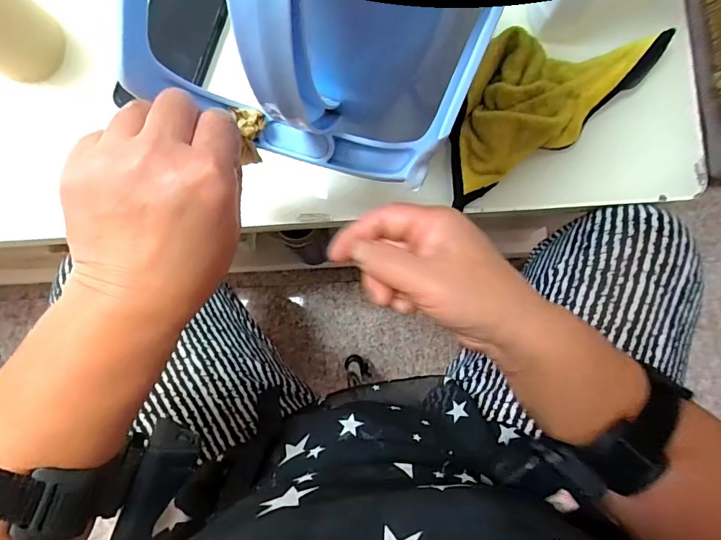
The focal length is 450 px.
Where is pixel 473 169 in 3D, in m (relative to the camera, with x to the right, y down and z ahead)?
(0.098, -0.087, 0.390)

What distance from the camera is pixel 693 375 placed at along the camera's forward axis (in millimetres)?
804

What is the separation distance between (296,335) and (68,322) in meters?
0.61

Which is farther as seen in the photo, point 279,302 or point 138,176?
point 279,302

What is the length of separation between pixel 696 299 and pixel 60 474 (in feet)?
1.50

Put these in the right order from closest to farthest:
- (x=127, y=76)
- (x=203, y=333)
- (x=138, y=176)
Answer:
(x=138, y=176), (x=127, y=76), (x=203, y=333)

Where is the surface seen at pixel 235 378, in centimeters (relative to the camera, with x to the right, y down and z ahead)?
(-12.1, 10.5, 43.1)

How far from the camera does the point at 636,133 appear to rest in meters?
0.43

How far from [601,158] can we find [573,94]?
0.339 feet

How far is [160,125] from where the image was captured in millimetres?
210

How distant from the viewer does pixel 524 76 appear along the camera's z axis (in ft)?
1.24

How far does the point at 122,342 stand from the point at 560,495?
0.26 m

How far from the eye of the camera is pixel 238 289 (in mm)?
840

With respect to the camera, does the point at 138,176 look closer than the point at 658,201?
Yes

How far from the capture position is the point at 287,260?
2.300 feet

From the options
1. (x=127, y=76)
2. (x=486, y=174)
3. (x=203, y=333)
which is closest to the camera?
(x=127, y=76)

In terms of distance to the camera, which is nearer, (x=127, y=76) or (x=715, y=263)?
(x=127, y=76)

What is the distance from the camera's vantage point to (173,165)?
0.20 meters

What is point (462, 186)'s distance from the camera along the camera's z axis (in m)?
0.39

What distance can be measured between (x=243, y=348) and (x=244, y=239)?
31.4cm

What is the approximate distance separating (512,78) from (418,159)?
0.18m

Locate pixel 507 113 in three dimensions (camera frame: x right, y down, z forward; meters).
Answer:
(0.119, -0.127, 0.366)

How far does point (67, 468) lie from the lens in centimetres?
21.2
